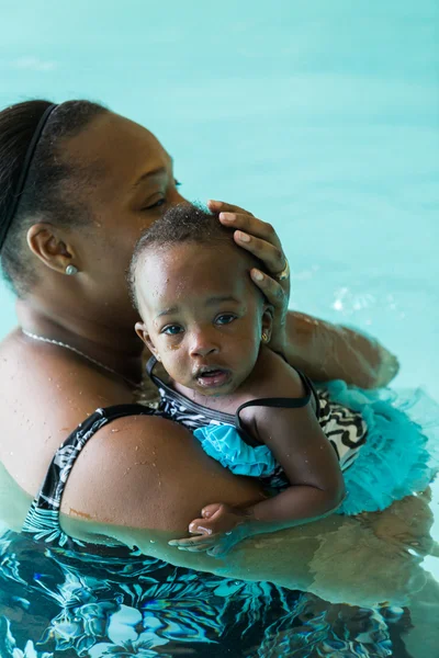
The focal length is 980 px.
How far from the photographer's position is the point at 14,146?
2.43m

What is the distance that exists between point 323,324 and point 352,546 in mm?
851

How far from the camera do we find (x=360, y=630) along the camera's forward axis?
2.03 meters

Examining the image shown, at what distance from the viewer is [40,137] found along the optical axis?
2432 millimetres

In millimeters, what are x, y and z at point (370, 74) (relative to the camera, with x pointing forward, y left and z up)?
(6598, -1018, 1721)

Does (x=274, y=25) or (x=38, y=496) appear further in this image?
(x=274, y=25)

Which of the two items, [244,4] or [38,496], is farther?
[244,4]

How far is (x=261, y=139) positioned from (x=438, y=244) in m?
1.58

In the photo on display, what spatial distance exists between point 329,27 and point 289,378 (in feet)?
18.5

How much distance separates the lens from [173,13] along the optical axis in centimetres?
743

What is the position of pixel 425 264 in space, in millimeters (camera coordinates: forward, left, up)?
(4730, -995, 310)

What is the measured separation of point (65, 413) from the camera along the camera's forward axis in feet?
7.36

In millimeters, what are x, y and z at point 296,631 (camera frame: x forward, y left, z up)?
(2025, -160, -626)

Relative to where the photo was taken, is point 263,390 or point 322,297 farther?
point 322,297

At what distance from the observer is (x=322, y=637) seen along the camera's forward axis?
2016mm

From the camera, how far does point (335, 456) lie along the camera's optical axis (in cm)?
210

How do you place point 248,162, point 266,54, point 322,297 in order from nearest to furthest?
point 322,297 < point 248,162 < point 266,54

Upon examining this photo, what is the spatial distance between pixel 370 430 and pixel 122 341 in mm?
707

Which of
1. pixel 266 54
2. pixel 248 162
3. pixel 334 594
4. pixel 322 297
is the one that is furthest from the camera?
pixel 266 54

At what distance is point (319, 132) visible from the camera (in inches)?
239

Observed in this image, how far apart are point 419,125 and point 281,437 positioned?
4386mm

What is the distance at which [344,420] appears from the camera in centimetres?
243

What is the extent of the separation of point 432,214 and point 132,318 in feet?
9.50
